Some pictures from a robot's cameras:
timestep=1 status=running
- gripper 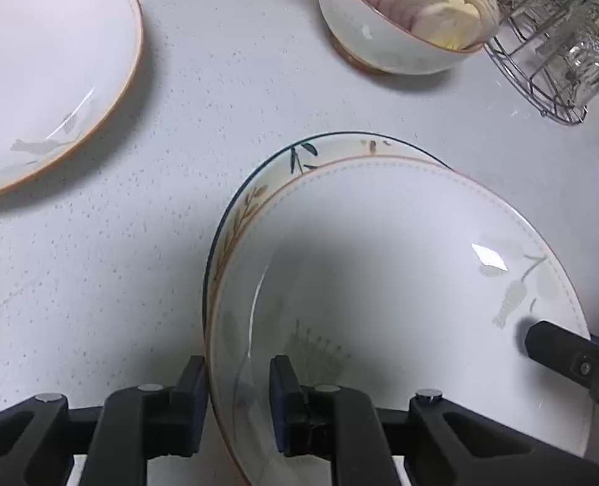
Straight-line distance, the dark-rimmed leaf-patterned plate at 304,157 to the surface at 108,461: 6.1 inches.
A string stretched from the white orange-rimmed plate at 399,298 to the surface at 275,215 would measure 3.0 inches.
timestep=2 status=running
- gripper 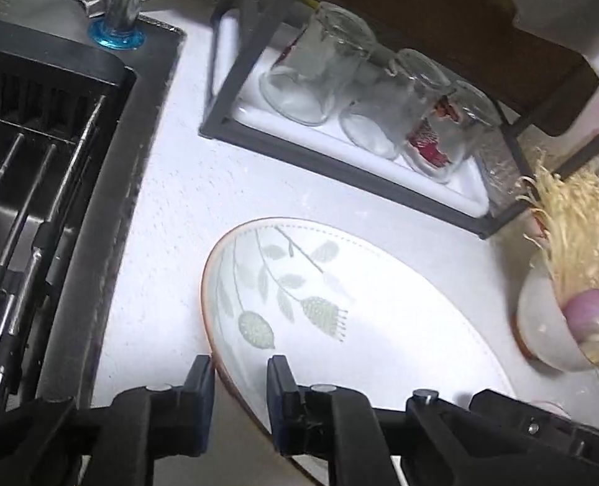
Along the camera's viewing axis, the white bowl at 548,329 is 13.3 inches out.
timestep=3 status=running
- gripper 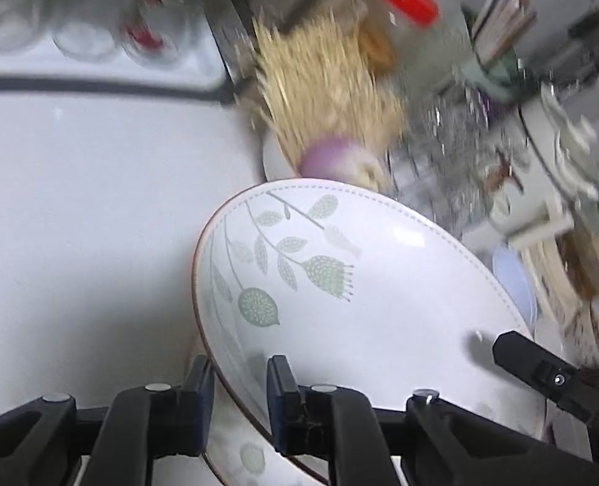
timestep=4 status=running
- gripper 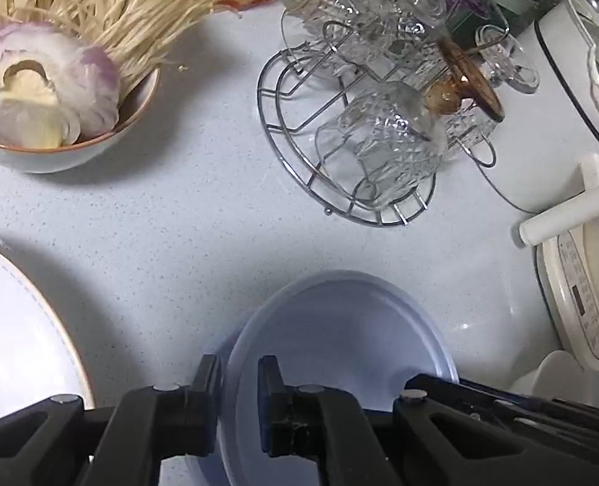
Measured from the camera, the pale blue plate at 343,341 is 8.3 inches away.
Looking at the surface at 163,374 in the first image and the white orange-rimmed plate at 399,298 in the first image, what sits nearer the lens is the surface at 163,374 in the first image.
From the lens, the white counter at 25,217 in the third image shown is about 10.7 inches away.
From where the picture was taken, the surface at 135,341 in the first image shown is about 7.4 inches away.
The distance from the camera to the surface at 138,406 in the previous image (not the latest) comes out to 3.6 inches.
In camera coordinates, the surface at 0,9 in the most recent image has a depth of 6.5 inches.
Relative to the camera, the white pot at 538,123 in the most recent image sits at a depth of 14.8 inches.
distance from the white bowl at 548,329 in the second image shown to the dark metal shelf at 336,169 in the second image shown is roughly 8.5 inches
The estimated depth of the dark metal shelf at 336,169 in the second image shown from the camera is 13.8 inches.
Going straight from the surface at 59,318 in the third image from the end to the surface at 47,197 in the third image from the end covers 5.8 inches.
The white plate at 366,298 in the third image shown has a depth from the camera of 9.2 inches.
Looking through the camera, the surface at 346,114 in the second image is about 15.3 inches away.
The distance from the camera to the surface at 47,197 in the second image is 12.0 inches.
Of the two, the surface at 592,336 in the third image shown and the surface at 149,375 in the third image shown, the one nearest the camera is the surface at 149,375 in the third image shown.
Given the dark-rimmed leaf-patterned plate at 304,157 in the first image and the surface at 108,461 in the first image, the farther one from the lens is the dark-rimmed leaf-patterned plate at 304,157 in the first image.
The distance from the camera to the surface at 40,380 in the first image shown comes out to 6.5 inches.
